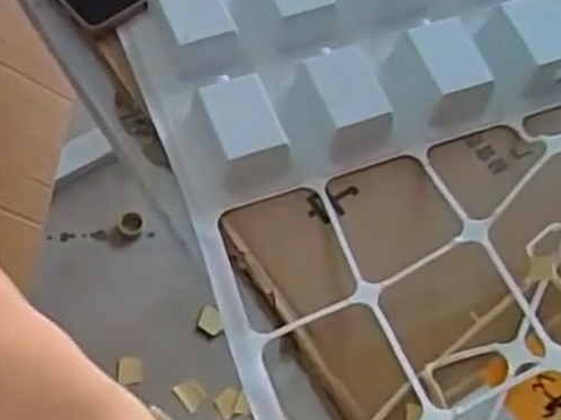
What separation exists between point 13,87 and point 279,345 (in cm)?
44.9

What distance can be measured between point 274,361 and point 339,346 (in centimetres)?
3.7

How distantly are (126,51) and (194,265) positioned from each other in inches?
23.96

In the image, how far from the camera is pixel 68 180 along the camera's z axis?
1.20 metres

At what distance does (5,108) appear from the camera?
754 millimetres

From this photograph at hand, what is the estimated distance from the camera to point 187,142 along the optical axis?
488mm

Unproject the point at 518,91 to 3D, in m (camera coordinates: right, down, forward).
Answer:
(0.151, -0.075, 0.518)

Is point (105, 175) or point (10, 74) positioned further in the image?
point (105, 175)

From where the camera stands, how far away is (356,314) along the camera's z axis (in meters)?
0.44

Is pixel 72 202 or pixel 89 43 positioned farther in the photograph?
pixel 72 202

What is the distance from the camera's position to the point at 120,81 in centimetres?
50.0

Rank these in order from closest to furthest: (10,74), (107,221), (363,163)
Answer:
(363,163), (10,74), (107,221)

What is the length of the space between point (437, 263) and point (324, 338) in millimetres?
75

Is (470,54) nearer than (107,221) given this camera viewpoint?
Yes

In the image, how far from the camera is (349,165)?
492mm

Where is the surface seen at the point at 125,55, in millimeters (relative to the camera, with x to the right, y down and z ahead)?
(-100, -100, 515)

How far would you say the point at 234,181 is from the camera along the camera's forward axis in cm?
46.7

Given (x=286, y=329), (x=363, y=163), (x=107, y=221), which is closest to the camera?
(x=286, y=329)

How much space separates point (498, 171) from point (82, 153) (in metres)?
0.81

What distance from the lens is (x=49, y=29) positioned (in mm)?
525

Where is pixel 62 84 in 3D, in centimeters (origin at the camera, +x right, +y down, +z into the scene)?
(-21.6, -12.4, 78.0)

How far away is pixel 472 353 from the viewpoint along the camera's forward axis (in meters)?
0.45

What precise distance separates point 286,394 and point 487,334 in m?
0.12
